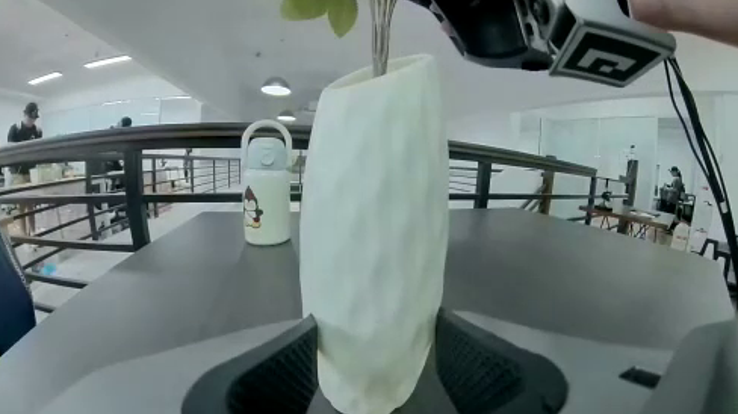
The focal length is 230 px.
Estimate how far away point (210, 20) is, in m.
2.458
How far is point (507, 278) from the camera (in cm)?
29.0
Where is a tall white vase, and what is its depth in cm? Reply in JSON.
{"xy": [375, 195], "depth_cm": 7.4}
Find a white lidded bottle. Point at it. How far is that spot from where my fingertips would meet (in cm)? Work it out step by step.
Where the fingertips would meet: pixel (396, 305), depth ≈ 11.0 cm
White lidded bottle: pixel (263, 204), depth ≈ 35.2 cm
Forward = object depth - fingertip depth = 35.2 - 11.0 = 24.2 cm
Right of the fingertips ≈ -20.1 cm
Down from the fingertips ≈ -4.8 cm
Total distance = √(forward² + right² + down²) = √(24.2² + (-20.1)² + (-4.8)²) = 31.8 cm
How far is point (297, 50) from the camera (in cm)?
372.5
